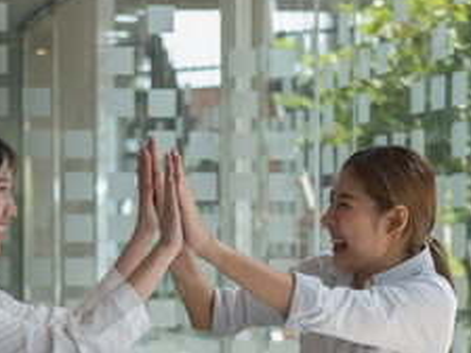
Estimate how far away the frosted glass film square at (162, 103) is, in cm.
410.9
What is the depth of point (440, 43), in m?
4.039
